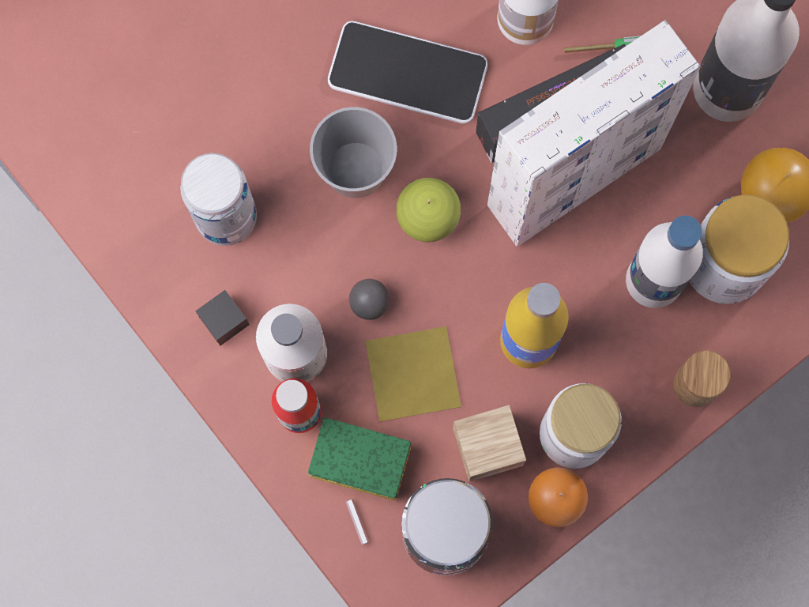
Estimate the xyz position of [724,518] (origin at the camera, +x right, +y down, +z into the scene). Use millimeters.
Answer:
(451, 302, 2660)

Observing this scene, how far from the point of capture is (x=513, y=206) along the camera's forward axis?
186.8 cm

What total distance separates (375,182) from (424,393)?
22.5 centimetres

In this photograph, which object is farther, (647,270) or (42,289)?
(42,289)

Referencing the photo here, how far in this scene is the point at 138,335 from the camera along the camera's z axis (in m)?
1.973

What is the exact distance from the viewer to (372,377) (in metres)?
1.961

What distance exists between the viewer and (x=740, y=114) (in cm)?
198.6

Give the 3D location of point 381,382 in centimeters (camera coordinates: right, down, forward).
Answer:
(-2.4, 8.2, 196.0)

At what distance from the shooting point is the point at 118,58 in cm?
202.8

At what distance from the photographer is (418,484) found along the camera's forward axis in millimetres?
1942

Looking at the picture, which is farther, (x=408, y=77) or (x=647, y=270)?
(x=408, y=77)

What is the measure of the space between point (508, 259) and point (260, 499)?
2.680 ft

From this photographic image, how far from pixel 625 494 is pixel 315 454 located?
0.321 m

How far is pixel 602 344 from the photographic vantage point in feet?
6.457

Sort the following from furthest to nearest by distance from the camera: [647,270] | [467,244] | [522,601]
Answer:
[522,601] → [467,244] → [647,270]

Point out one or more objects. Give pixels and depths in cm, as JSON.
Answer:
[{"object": "ball", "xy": [369, 299], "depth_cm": 193.5}, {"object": "bottle", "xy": [291, 343], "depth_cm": 182.0}]

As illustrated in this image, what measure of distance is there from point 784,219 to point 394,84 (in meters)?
0.443

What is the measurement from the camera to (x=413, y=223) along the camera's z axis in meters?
1.939
